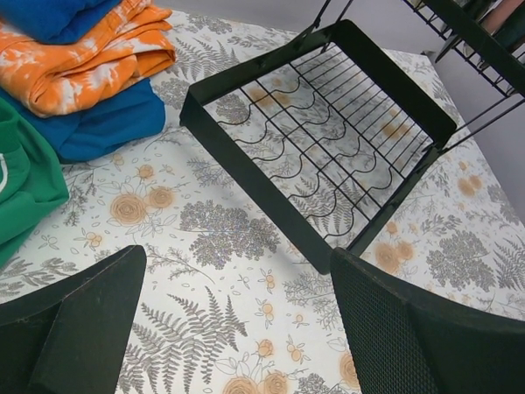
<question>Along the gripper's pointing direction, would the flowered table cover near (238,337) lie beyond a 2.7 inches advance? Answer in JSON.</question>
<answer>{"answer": false}</answer>
